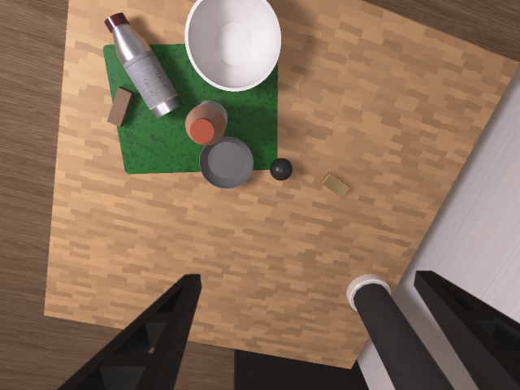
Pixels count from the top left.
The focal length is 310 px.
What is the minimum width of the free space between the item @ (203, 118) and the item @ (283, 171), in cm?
9.9

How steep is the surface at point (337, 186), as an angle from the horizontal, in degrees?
1

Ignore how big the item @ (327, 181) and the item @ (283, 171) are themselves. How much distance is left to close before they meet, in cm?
6.3

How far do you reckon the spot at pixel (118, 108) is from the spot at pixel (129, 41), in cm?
10.4

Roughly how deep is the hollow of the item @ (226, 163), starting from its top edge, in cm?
1.7

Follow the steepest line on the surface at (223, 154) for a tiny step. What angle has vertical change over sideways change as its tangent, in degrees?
0

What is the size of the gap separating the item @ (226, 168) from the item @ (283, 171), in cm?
2.9

